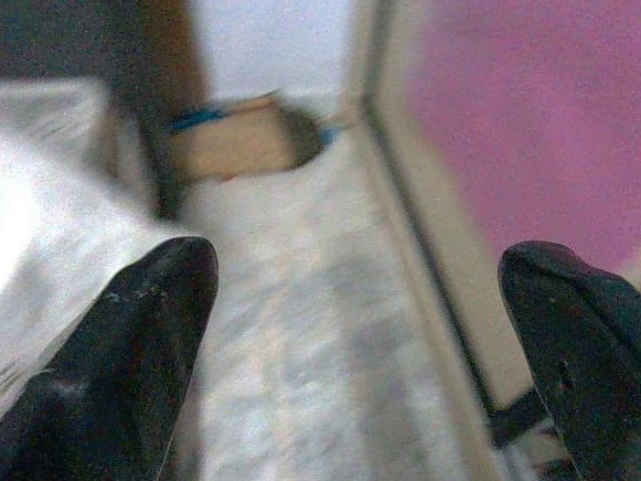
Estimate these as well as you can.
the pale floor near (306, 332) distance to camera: 32.6 in
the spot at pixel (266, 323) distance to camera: 32.7 in
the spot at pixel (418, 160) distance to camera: 32.2 in
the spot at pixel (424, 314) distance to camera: 32.7 in
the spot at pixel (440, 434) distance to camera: 29.4 in
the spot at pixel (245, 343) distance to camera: 31.7 in
